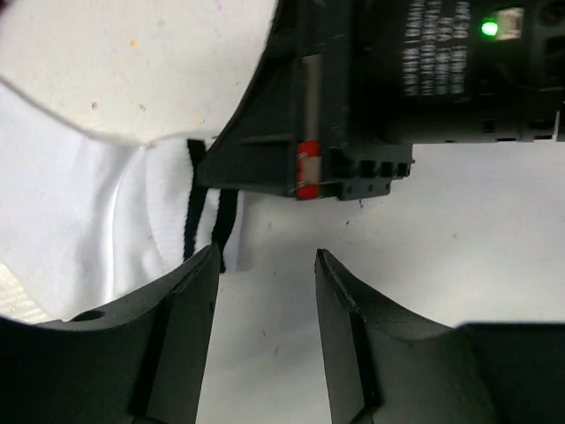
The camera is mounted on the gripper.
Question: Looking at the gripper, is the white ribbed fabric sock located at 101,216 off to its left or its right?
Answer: left

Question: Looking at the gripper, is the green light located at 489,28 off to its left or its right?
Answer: right

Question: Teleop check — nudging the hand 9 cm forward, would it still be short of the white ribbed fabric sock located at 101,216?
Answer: nope

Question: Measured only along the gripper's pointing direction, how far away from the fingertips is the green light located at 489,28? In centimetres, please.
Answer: 1.4 cm

